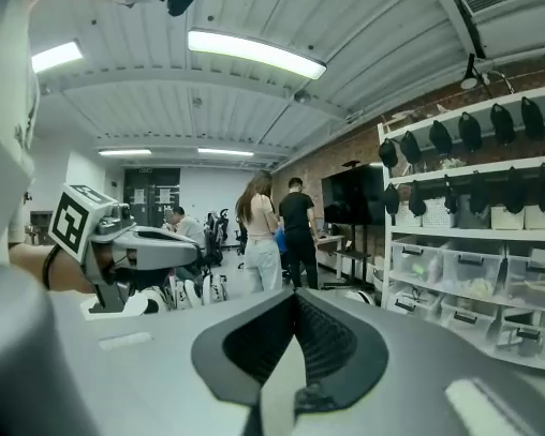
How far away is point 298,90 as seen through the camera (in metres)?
1.482

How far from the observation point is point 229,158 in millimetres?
4246

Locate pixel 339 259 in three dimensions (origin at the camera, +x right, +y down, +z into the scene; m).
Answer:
(1.116, 0.722, 2.538)

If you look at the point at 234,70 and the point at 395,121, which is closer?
the point at 395,121

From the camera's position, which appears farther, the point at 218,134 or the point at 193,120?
the point at 218,134

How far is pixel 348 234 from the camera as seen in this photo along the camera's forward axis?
2454 mm

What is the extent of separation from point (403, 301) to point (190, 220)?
278.7 centimetres

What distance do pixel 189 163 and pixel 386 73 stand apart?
196.84 inches

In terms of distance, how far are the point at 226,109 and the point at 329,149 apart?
78.94 inches

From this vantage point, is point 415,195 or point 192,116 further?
point 192,116

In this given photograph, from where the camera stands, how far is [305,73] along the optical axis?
1.143 metres

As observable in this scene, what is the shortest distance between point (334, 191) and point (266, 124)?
1956 mm

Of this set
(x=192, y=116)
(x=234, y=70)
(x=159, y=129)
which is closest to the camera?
(x=234, y=70)

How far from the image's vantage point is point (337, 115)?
2142 mm

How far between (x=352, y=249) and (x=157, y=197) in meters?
5.391

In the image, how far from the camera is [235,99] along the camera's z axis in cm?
213.4

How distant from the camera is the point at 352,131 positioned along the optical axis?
222.3 centimetres

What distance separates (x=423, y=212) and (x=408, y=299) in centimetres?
68.0

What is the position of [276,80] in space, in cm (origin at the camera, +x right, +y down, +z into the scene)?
(-0.5, -177.4, 169.9)

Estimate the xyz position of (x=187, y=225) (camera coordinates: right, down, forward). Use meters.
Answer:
(-1.293, 0.121, 2.356)

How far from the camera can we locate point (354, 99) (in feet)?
6.227

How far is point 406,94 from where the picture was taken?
3.875 ft

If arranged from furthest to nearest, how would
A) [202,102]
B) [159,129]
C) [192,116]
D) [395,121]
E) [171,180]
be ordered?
[171,180] > [159,129] > [192,116] > [202,102] > [395,121]
